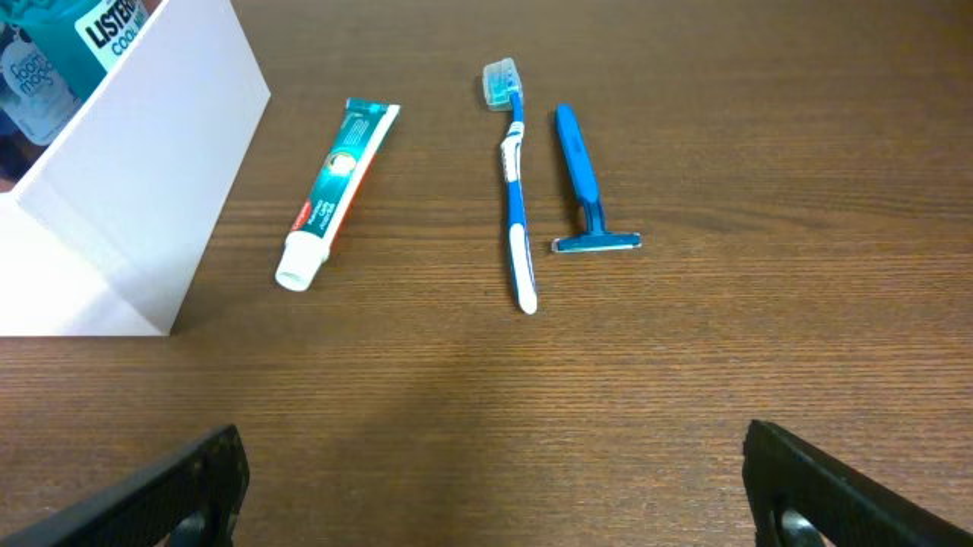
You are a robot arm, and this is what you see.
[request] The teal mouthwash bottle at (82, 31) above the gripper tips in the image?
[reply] Yes.
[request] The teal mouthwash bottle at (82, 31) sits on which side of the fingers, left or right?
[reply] I'm going with left.
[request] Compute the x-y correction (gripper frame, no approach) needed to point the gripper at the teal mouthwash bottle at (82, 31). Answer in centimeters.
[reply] Shift 17.6cm to the left and 7.8cm up.
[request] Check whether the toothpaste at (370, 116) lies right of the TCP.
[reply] no
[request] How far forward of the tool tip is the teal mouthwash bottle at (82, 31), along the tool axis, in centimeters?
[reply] Approx. 16.5cm.
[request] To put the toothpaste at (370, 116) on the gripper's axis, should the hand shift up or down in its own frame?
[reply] It's up.
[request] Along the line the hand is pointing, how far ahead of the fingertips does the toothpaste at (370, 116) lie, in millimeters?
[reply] Something like 251mm.
